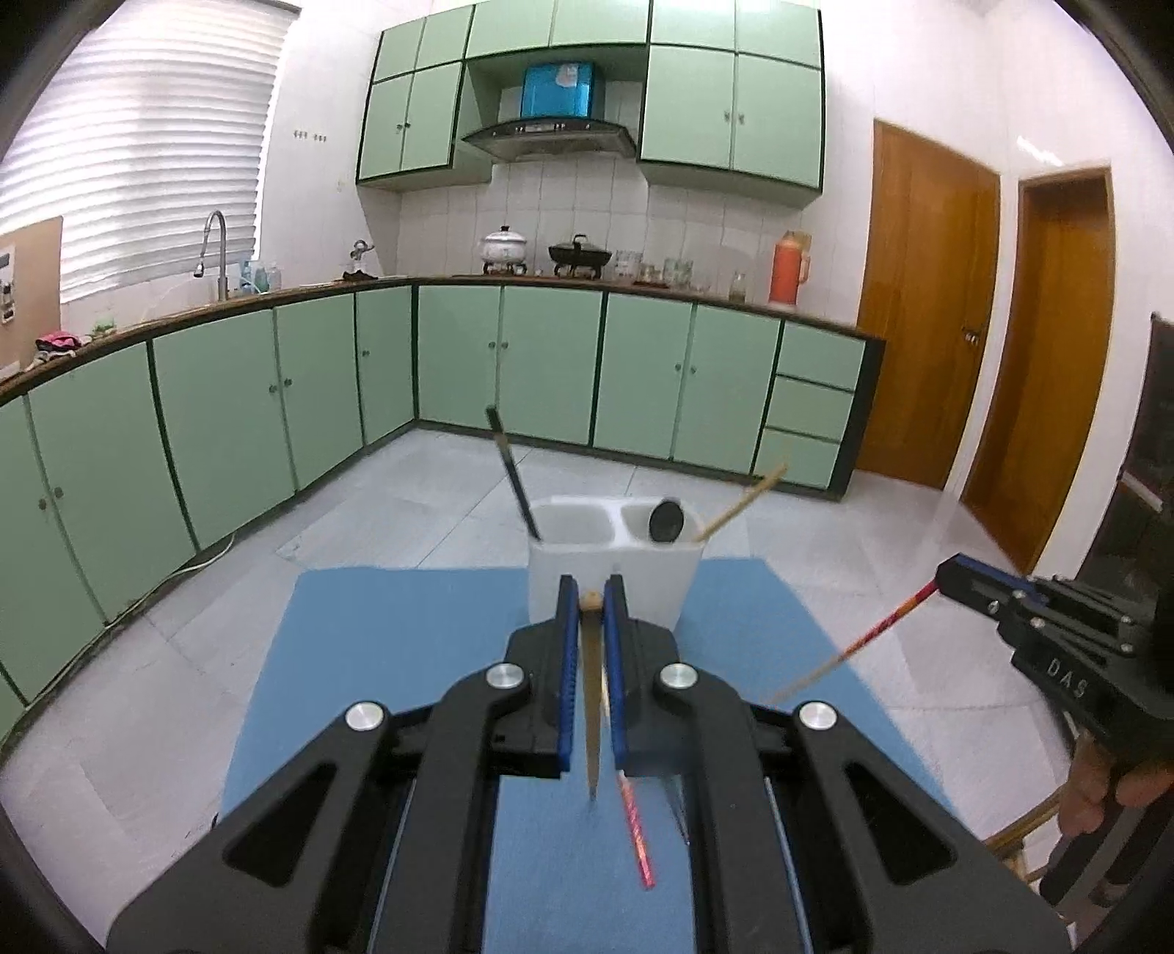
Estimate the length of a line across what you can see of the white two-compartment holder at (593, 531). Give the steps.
Actual size ≈ 13.8 cm
Opposite edges: (529, 556), (697, 565)
Apparent size = √((697 − 529)² + (565 − 556)²) = 168 px
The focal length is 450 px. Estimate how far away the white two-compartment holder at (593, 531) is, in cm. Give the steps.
Distance = focal length × actual size / apparent size = 450 × 13.8 / 168 = 37.0 cm
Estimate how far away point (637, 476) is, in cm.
191.3
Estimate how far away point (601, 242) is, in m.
2.120
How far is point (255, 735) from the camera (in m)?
0.246
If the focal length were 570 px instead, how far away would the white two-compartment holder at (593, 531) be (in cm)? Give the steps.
Distance = focal length × actual size / apparent size = 570 × 13.8 / 168 = 46.8 cm
